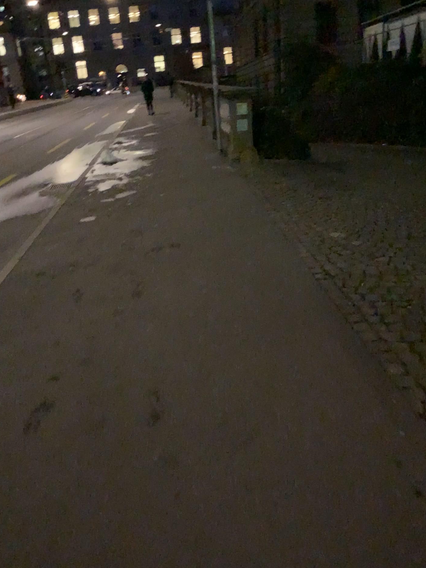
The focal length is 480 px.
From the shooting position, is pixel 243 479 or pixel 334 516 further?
pixel 243 479

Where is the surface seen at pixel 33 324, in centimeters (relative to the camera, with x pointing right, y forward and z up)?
(-115, 310, -26)

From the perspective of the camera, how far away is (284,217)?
4678 millimetres

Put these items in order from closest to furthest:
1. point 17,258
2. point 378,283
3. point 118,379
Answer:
point 118,379, point 378,283, point 17,258

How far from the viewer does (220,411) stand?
2.12 m

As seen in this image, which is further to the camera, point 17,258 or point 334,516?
point 17,258

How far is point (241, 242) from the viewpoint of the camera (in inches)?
163

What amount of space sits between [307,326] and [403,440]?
3.17 feet

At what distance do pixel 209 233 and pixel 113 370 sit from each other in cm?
218

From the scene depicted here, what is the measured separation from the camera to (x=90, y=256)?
4.21 meters

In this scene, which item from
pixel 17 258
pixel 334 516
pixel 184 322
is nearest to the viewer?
pixel 334 516

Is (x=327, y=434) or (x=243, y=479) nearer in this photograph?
(x=243, y=479)

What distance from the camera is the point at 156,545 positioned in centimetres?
154

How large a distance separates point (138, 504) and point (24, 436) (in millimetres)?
697

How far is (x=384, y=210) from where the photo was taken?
4.67m

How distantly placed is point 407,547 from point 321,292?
1820 millimetres

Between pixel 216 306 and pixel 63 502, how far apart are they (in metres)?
1.57

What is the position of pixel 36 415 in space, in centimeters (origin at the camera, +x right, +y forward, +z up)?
(-81, 222, -61)

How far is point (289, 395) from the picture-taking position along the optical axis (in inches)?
85.2

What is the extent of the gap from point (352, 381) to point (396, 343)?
1.42 feet

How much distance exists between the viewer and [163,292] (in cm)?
335

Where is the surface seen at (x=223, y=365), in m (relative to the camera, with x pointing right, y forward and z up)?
(0.05, 2.45, -0.41)

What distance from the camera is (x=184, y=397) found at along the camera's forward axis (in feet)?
7.35
